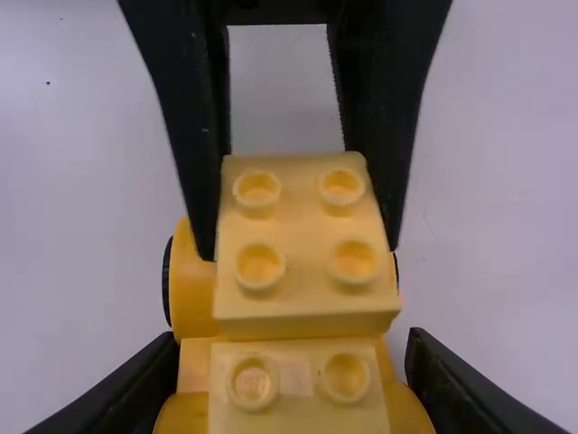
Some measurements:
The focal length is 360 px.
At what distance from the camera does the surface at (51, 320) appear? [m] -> 0.106 m.
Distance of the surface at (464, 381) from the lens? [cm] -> That's 6.5 cm.
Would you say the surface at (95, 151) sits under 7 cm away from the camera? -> no
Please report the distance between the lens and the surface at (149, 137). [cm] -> 14.8 cm, roughly.
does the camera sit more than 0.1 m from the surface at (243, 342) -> no
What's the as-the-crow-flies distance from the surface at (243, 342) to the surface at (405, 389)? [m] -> I get 0.039 m.
